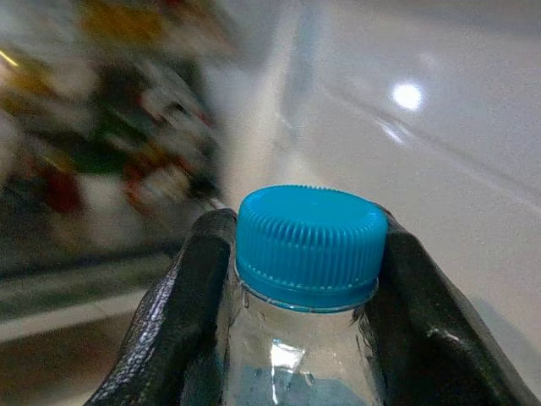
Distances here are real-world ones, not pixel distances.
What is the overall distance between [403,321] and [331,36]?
34.1cm

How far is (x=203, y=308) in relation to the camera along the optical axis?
0.058 m

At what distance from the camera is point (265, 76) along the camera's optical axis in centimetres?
47.5

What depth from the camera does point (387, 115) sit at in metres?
0.290

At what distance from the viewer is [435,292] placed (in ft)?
0.203

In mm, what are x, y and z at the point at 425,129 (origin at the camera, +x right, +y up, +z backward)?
(119, 52, -259)

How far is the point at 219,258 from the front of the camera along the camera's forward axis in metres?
0.068

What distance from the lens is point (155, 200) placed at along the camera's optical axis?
24.48 inches

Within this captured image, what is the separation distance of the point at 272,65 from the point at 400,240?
0.427 m

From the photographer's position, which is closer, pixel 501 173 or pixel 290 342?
pixel 290 342

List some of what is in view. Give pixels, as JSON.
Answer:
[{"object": "clear bottle", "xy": [295, 354]}]

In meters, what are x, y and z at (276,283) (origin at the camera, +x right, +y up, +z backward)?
(0.001, -0.016, -0.063)

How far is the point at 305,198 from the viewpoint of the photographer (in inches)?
2.87

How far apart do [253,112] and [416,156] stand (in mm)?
297

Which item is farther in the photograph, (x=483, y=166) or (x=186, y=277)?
(x=483, y=166)

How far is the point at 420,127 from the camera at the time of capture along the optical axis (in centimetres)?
26.3

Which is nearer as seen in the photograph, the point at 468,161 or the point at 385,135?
the point at 468,161
